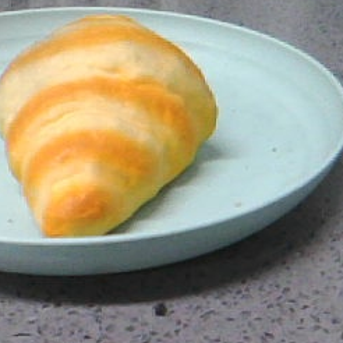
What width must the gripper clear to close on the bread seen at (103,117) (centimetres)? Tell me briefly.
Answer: roughly 7.7 centimeters
